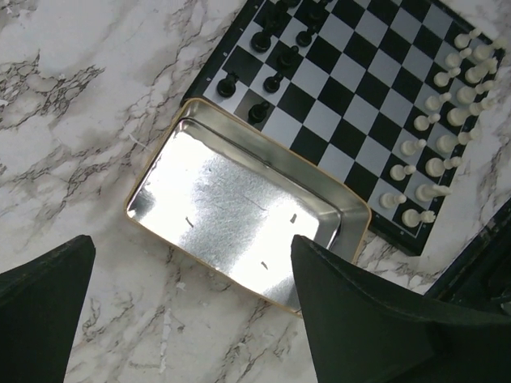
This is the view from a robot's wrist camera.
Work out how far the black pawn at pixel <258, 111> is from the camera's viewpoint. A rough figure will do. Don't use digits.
thirty-three centimetres
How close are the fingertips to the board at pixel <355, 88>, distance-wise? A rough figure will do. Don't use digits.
thirty centimetres
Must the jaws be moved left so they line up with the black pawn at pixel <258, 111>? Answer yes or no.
no
